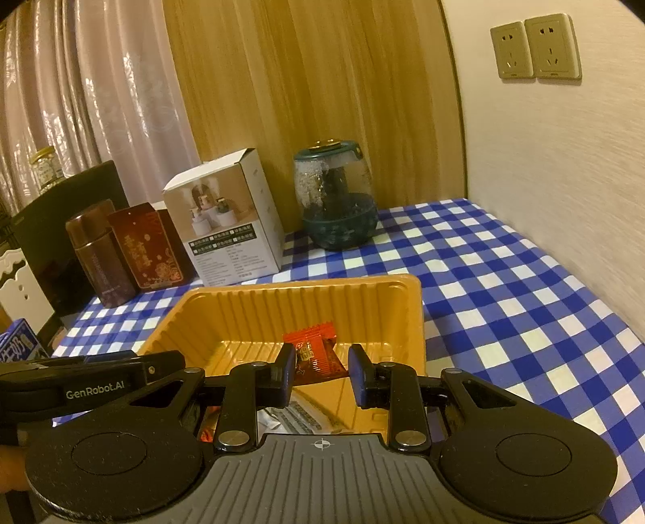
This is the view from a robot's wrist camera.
**Question:** From this vantage point, how far off is the red wrapped candy near column 317, row 351?
A) 502 millimetres B) 145 millimetres C) 331 millimetres D) 219 millimetres
**Answer:** B)

**Question:** From this vantage point, how far off is the spot at column 296, row 113?
A) 219 millimetres B) 1023 millimetres C) 474 millimetres
**Answer:** C)

**Question:** From this vantage point, how far off is the spot at column 414, row 464?
A) 49 millimetres B) 28 millimetres C) 16 millimetres D) 86 millimetres
**Answer:** A)

